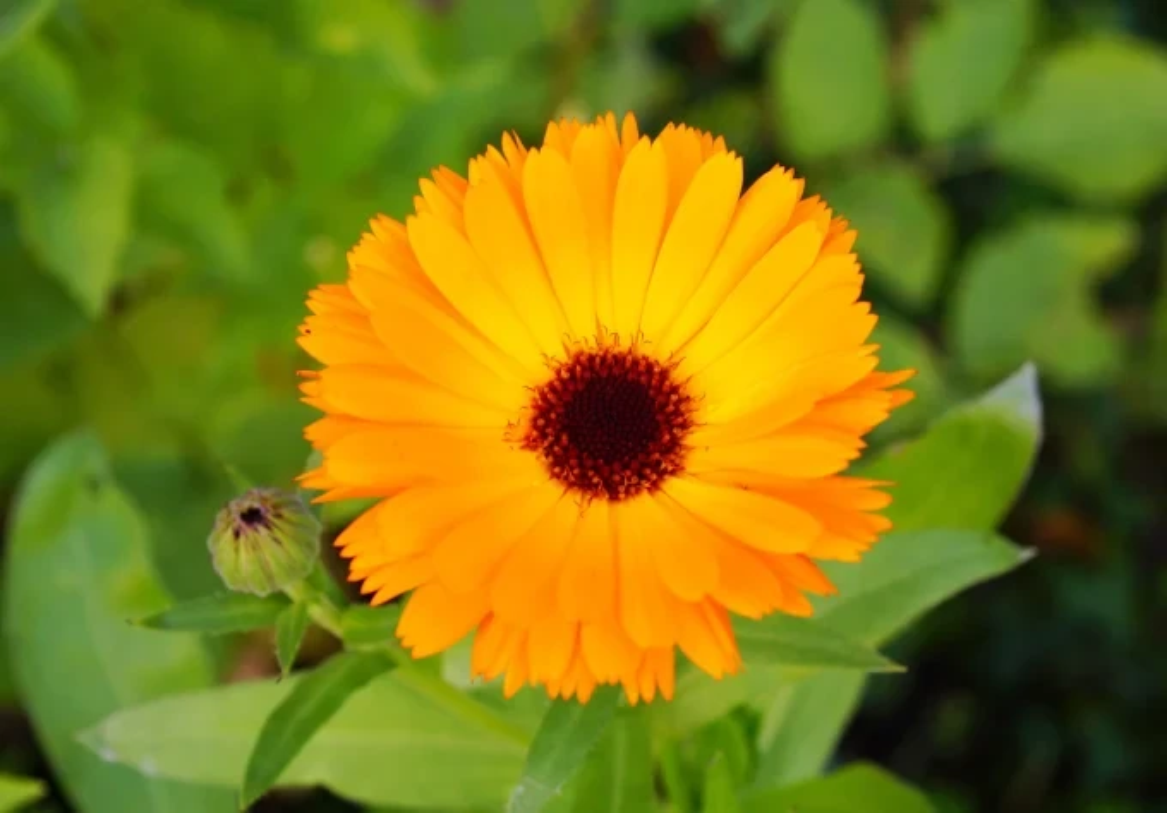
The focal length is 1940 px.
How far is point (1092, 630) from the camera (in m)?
0.337
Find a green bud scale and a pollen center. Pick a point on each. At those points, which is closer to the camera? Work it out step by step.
Green bud scale: pixel (265, 541), depth ≈ 19.2 cm
Pollen center: pixel (610, 422), depth ≈ 22.7 cm
Comparison: 19.2 < 22.7
Answer: green bud scale
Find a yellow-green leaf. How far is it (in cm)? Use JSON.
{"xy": [1042, 299], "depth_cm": 32.4}
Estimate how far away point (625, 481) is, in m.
0.220
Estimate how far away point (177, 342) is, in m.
0.323
